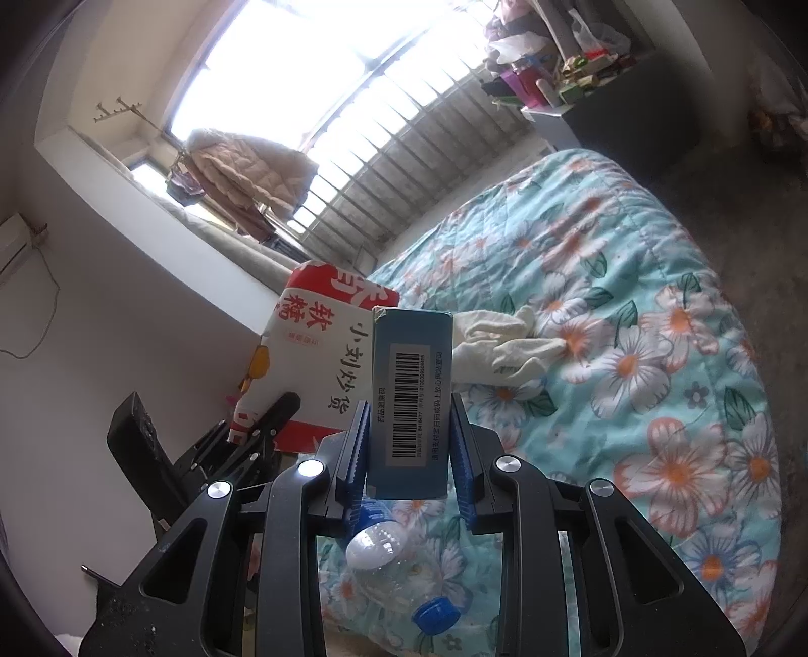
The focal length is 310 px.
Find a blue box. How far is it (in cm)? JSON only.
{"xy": [408, 459], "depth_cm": 9.7}
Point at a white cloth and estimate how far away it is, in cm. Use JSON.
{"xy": [495, 349], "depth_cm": 25.0}
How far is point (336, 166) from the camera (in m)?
2.019
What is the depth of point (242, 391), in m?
0.216
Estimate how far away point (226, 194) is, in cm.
151.6
